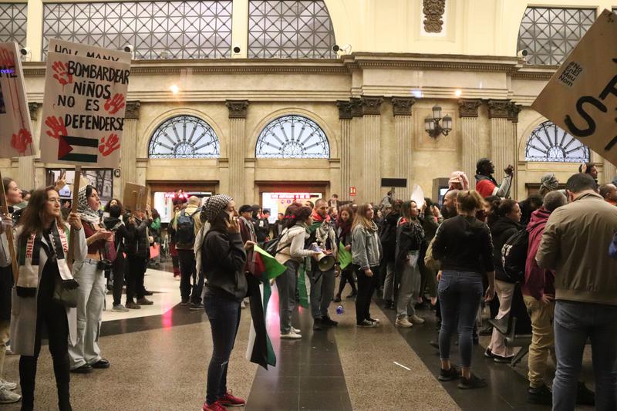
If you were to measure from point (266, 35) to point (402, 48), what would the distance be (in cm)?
581

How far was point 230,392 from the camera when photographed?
17.2 ft

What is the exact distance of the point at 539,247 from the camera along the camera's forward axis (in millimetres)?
4105

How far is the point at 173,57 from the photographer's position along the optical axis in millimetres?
23234

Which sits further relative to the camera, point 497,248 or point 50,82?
point 497,248

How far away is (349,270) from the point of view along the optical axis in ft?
35.4

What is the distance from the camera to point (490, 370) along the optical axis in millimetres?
6402

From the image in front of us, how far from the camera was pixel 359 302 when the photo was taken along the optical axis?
9062mm

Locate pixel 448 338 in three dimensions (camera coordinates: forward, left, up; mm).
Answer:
(5812, -1507, -1428)

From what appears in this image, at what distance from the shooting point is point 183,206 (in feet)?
40.1

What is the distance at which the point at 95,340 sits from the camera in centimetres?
638

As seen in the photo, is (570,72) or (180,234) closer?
(570,72)

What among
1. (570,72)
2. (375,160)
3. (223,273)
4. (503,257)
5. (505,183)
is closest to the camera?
(570,72)

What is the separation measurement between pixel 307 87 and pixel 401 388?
18.2m

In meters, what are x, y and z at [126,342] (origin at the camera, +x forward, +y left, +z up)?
(7.59, 2.56, -1.93)

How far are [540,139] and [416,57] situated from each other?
6.70 m

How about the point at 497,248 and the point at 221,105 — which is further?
the point at 221,105

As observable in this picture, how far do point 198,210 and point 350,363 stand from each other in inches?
211

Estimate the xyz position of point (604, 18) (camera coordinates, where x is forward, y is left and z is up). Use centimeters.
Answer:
(387, -212, 134)

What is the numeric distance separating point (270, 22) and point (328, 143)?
5820 millimetres

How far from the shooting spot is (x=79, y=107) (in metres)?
5.05

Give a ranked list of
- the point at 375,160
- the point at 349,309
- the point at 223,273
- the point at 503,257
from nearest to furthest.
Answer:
1. the point at 223,273
2. the point at 503,257
3. the point at 349,309
4. the point at 375,160

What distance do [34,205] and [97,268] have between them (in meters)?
1.94
